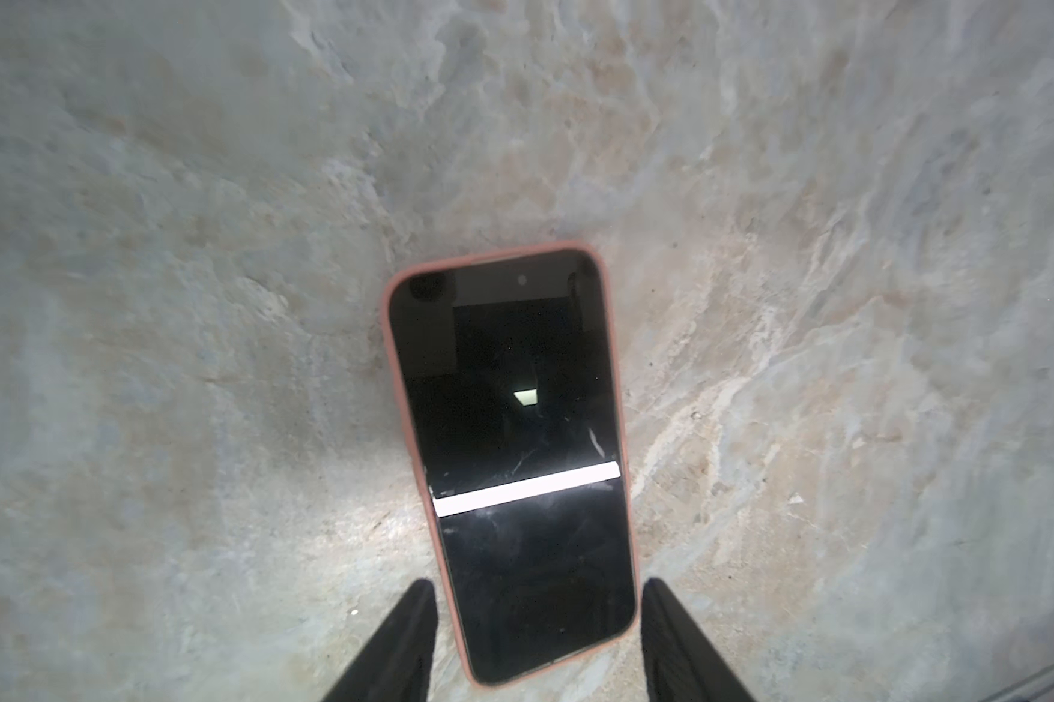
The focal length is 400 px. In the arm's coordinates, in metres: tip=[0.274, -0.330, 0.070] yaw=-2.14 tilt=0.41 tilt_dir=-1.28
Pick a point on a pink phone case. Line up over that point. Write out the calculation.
Pink phone case: pixel (401, 399)
Spot straight below the gripper: (495, 501)
Error right in the image: about -0.029 m
Error up in the image: about 0.036 m
Image right, in the arm's axes = (cos(yaw), sin(yaw)) = (cos(-2.14), sin(-2.14)) = (-0.539, -0.842)
Image up, in the arm's axes = (-sin(yaw), cos(yaw)) = (0.842, -0.539)
Move = error right * image right + error up * image up = -0.029 * (-0.539, -0.842) + 0.036 * (0.842, -0.539) = (0.046, 0.005) m
New position = tip + move = (0.274, -0.330) + (0.046, 0.005) = (0.320, -0.325) m
Distance to move = sqrt(0.046^2 + 0.005^2) = 0.046 m
Lined up before the move (within 0.02 m)? 0.046 >= 0.02, so no
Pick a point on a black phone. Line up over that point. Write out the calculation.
Black phone: pixel (513, 449)
Spot straight below the gripper: (495, 501)
Error right in the image: about 0.007 m
Error up in the image: about 0.017 m
Image right, in the arm's axes = (cos(yaw), sin(yaw)) = (cos(-2.14), sin(-2.14)) = (-0.539, -0.842)
Image up, in the arm's axes = (-sin(yaw), cos(yaw)) = (0.842, -0.539)
Move = error right * image right + error up * image up = 0.007 * (-0.539, -0.842) + 0.017 * (0.842, -0.539) = (0.011, -0.015) m
New position = tip + move = (0.274, -0.330) + (0.011, -0.015) = (0.285, -0.345) m
Distance to move = sqrt(0.011^2 + (-0.015)^2) = 0.019 m
Lined up before the move (within 0.02 m)? 0.019 < 0.02, so yes
